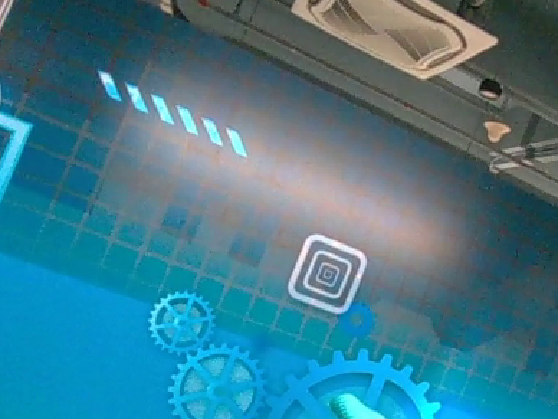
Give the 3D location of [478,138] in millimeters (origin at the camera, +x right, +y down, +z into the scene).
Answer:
(268, -95, 735)

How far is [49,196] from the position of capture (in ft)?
2.28

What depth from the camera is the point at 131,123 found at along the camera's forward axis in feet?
2.34

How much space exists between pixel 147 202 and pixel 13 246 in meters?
0.16

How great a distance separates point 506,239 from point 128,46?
57.2cm

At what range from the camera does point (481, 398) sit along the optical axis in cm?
78.2

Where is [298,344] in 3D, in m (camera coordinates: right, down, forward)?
(0.026, 0.181, 0.742)

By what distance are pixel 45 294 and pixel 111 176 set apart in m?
0.16

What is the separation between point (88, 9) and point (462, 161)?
0.52 metres

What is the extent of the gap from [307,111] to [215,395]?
1.272 feet

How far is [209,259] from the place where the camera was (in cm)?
72.6

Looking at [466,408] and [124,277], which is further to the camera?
[466,408]

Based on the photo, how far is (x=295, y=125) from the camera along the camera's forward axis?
0.75 meters

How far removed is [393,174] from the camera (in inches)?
30.20

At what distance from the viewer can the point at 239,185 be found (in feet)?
2.41

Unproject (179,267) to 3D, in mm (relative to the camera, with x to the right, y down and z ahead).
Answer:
(-124, 73, 720)

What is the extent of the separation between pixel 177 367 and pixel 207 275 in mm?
123

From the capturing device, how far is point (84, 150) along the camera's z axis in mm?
703

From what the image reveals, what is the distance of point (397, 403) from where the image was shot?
2.497 feet

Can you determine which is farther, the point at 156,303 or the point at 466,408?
the point at 466,408
